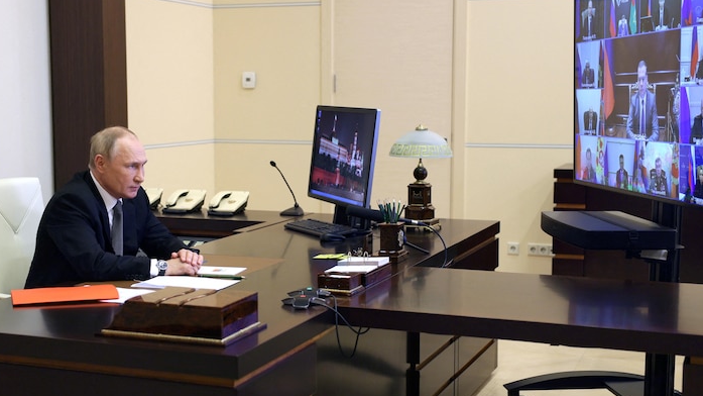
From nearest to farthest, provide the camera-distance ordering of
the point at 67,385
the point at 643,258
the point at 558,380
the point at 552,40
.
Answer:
1. the point at 67,385
2. the point at 643,258
3. the point at 558,380
4. the point at 552,40

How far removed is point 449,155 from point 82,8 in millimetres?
2381

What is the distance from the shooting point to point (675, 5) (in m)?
3.02

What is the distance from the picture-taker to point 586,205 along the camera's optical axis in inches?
218

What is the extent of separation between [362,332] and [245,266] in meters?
0.49

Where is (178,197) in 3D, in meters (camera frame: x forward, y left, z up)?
(4.77, 0.89, 0.00)

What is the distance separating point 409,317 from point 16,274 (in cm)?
167

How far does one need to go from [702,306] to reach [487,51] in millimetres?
3914

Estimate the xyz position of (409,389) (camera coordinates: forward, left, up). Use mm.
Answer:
(3371, -211, -689)

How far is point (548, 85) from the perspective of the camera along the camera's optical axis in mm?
6164

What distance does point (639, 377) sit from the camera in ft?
13.0

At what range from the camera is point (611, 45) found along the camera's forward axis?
135 inches

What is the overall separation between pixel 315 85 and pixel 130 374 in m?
4.80

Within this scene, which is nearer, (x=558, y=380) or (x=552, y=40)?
(x=558, y=380)

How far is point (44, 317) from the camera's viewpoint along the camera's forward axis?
7.72 ft

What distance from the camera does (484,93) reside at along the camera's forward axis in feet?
20.7

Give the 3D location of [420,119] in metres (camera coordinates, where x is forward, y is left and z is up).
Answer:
(6.51, -0.48, 0.54)

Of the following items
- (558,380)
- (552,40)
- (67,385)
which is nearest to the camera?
(67,385)

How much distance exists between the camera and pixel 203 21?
681cm

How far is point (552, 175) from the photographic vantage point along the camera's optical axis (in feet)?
20.4

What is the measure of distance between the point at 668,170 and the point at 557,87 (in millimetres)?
3156

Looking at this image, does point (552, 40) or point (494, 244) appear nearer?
point (494, 244)

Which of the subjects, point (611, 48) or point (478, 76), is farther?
point (478, 76)
